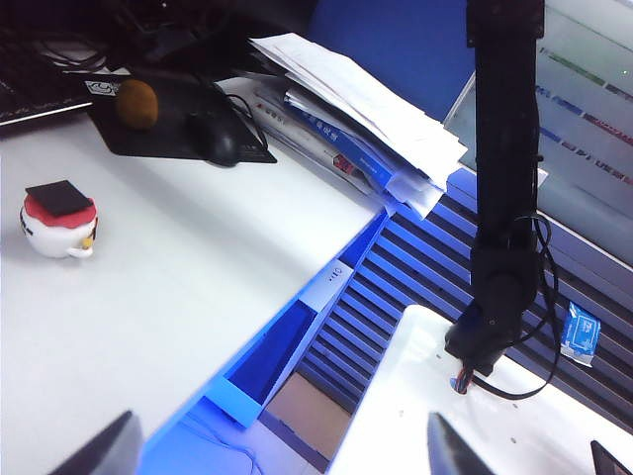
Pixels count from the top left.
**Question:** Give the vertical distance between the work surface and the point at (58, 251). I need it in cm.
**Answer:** around 1.7 centimetres

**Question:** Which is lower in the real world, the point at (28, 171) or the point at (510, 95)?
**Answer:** the point at (28, 171)

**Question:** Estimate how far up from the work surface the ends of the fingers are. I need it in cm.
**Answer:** around 21.7 centimetres

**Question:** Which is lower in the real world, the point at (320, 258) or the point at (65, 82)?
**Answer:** the point at (320, 258)

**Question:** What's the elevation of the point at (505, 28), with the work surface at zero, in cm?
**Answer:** around 30.5 centimetres

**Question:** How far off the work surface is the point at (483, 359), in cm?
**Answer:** around 2.4 centimetres

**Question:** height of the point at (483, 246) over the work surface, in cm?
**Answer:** around 13.6 centimetres

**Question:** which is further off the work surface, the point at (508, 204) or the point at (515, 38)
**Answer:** the point at (515, 38)

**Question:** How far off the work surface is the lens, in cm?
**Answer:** around 29.7 centimetres

